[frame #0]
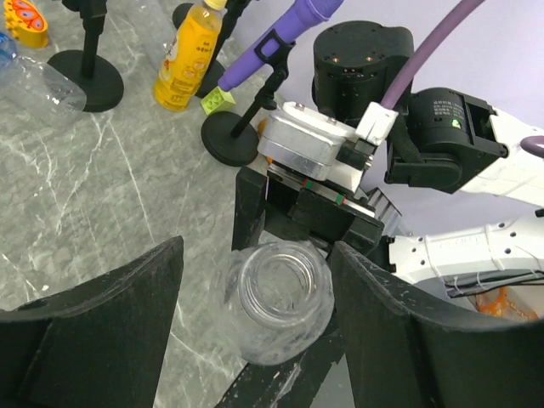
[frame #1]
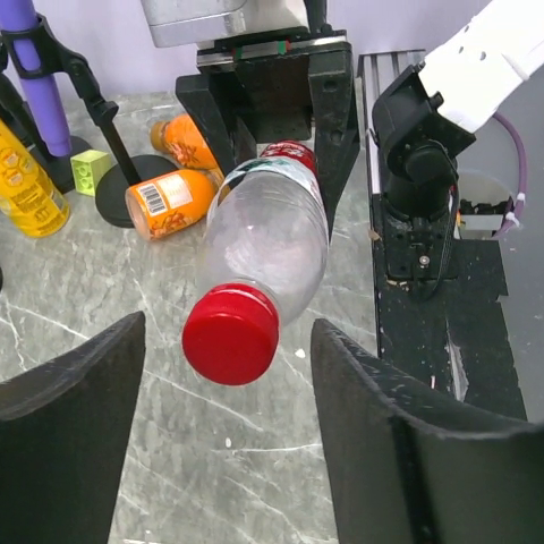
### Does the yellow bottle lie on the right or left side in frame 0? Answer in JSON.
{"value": "left"}

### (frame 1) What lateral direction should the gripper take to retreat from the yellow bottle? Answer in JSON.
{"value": "right"}

